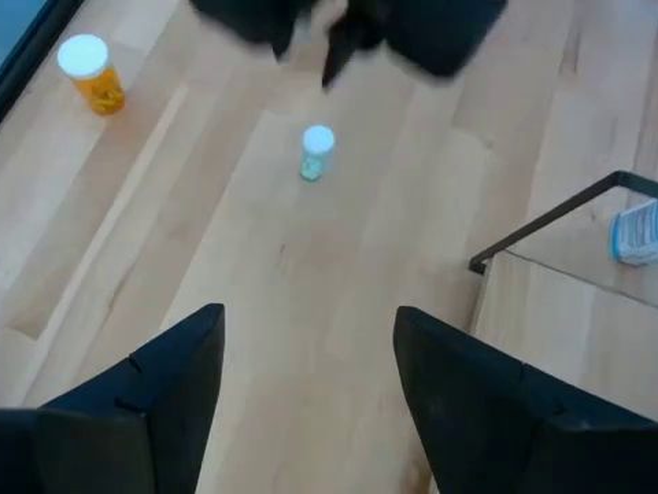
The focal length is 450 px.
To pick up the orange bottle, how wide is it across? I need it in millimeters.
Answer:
39 mm
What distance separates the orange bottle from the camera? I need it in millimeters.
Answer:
400 mm
